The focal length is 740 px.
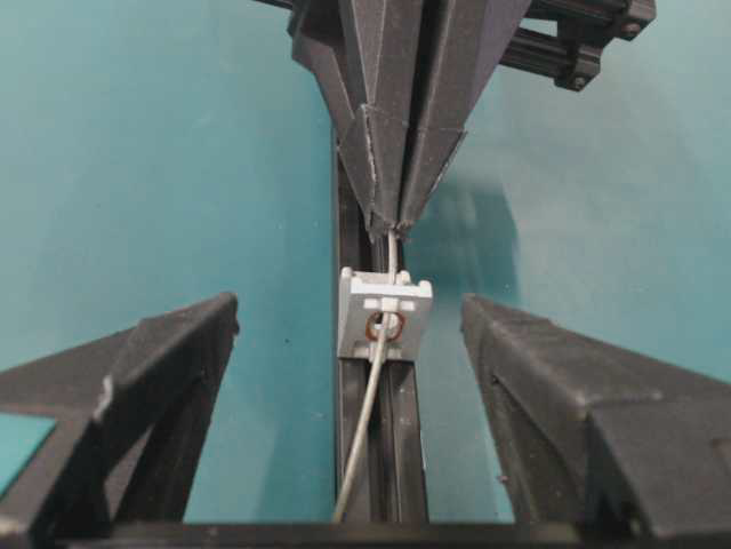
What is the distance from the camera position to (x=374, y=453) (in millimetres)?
178

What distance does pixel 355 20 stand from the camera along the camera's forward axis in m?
0.17

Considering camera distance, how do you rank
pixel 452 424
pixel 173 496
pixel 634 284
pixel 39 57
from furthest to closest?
pixel 39 57 → pixel 634 284 → pixel 452 424 → pixel 173 496

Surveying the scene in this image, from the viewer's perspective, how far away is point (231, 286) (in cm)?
24.9

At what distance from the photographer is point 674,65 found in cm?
38.0

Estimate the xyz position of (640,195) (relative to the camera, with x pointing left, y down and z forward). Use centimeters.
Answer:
(-11.6, -3.8, 30.8)

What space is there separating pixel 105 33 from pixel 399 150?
0.22 m

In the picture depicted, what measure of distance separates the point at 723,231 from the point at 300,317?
178 mm

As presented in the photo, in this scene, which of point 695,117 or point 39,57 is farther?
point 695,117

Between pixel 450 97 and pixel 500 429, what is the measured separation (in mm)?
81

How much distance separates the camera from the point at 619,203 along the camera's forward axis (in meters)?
0.30

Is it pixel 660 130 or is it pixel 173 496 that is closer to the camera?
pixel 173 496

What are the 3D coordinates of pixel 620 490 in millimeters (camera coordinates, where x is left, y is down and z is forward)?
(-30, 24, 87)

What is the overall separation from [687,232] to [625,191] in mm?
30

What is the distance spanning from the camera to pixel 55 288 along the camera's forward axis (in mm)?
239

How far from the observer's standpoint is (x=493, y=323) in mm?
136

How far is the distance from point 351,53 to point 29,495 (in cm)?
13.3

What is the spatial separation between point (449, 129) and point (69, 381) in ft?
0.36

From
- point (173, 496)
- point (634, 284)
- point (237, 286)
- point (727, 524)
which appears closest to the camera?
point (727, 524)

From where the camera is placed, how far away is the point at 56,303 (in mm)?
235

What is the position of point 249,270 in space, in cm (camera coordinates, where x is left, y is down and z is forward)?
(3.8, -0.5, 25.4)

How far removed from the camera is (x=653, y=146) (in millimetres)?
331
